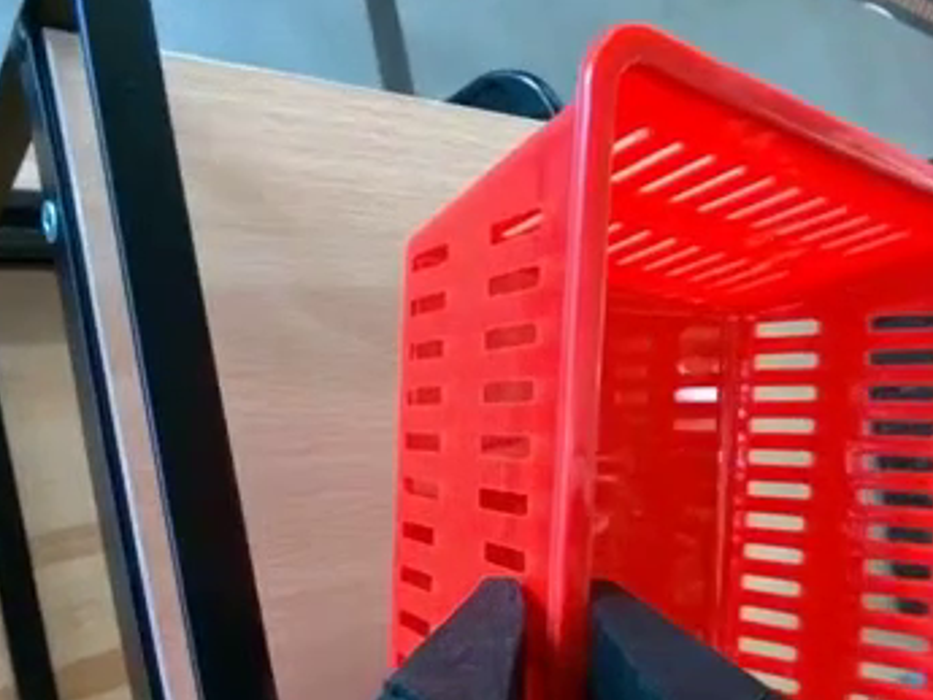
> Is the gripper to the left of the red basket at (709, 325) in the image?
Yes
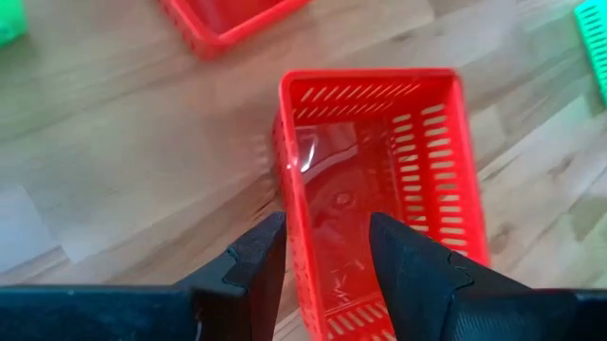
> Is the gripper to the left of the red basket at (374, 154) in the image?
Yes
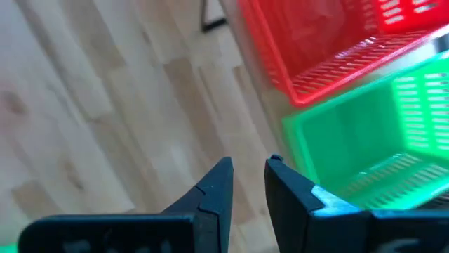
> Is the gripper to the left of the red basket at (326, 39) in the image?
Yes
